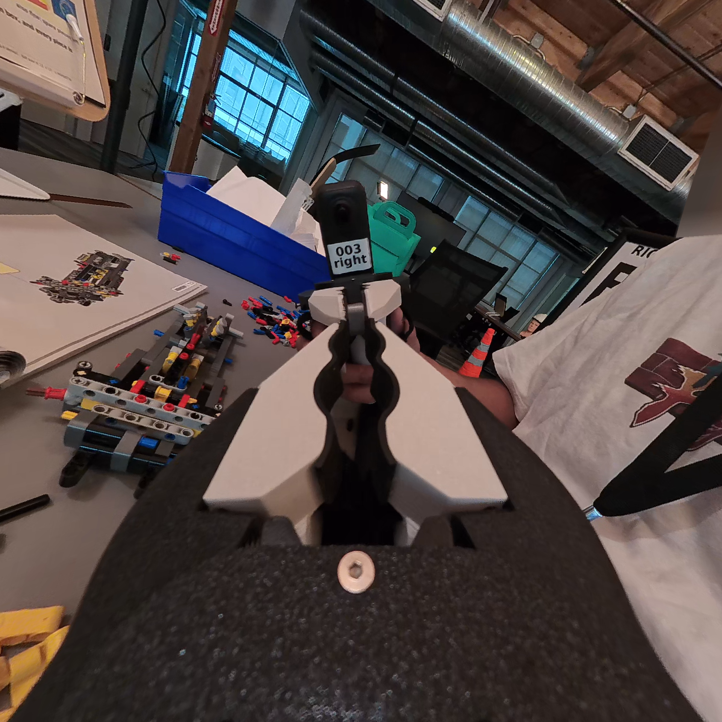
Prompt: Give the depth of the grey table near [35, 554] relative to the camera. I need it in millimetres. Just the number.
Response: 129

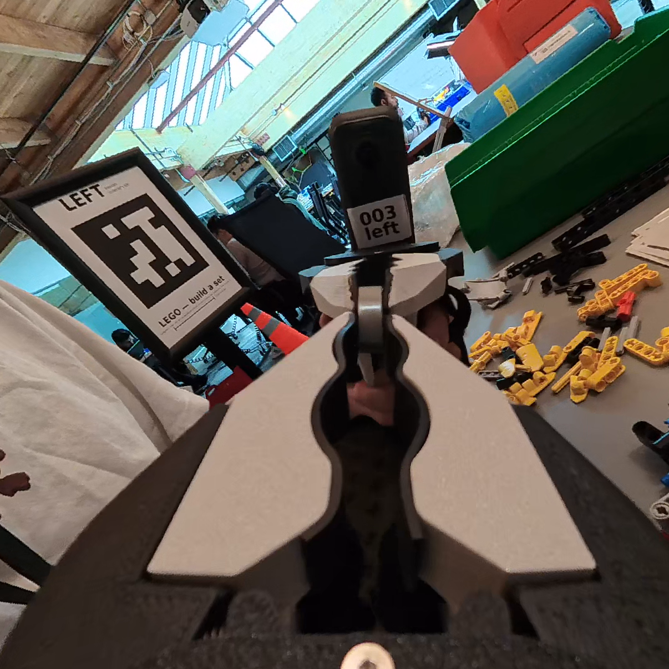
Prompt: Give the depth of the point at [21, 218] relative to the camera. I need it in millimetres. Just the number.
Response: 667

